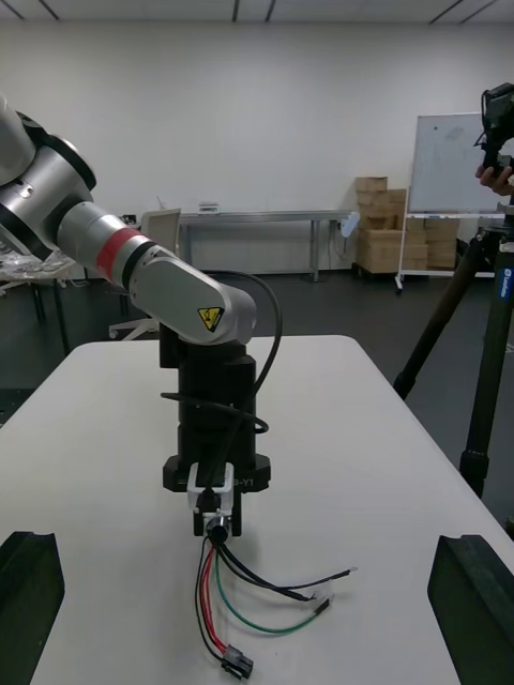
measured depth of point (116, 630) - 1.3 feet.
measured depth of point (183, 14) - 14.6 feet.
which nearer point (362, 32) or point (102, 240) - Point (102, 240).
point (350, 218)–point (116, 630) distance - 16.9 feet.
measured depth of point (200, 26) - 14.9 feet.
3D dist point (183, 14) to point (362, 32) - 6.5 feet.
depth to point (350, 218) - 16.6 feet.
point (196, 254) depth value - 17.7 feet.
